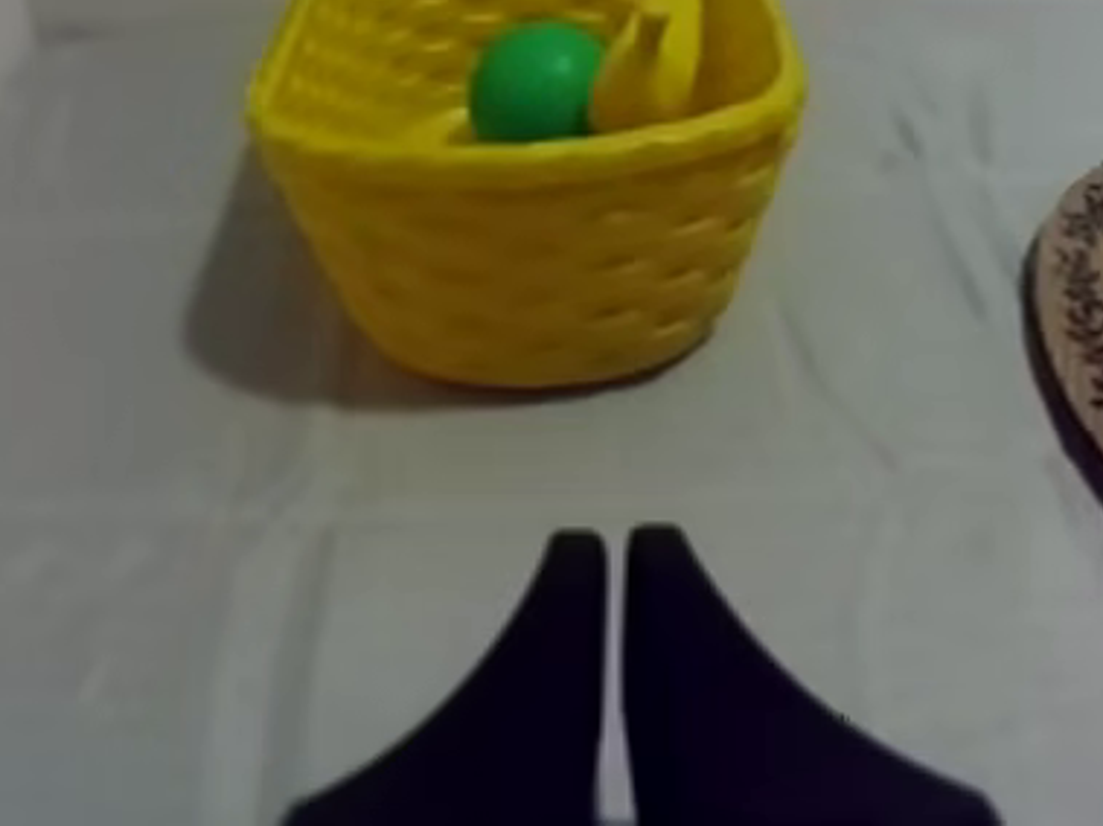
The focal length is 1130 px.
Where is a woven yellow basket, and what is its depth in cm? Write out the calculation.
Location: (528, 228)
Edges: (257, 139), (793, 139)
Size in pixels = 793 - 257 = 536 px
True size ≈ 17.6 cm
Distance = focal length · true size / size in pixels = 1130 · 17.6 / 536 = 37.1 cm
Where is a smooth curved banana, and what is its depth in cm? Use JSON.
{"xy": [653, 47], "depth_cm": 44.5}
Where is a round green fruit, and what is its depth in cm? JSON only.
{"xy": [542, 82], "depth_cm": 46.9}
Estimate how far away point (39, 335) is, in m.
0.458
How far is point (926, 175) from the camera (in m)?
0.515
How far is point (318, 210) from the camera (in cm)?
36.5
